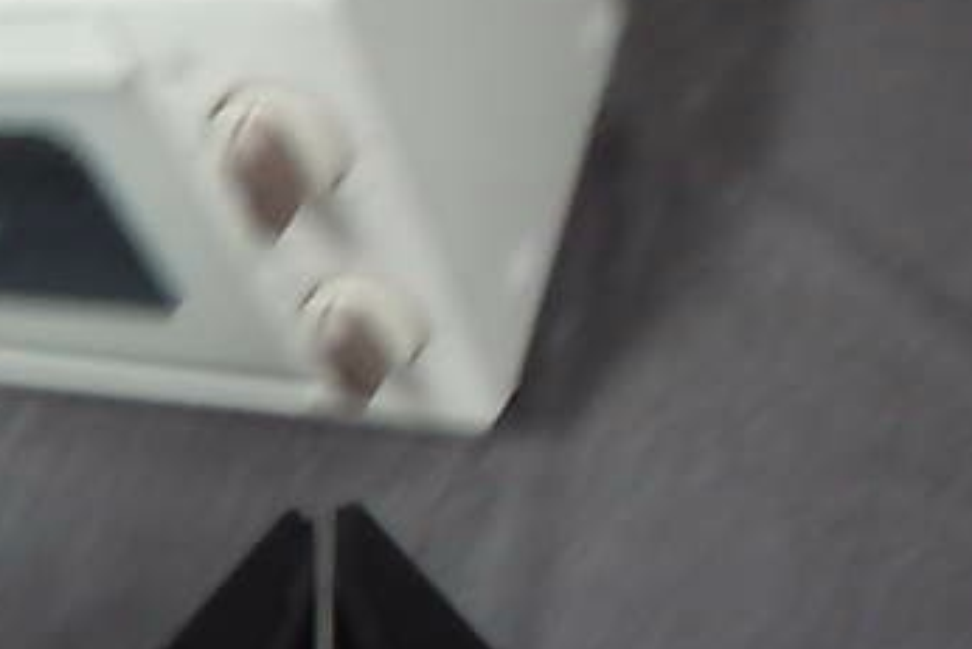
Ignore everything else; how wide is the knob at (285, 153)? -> About 0.034 metres, judging by the image.
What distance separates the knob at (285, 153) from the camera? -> Maybe 0.310 metres.
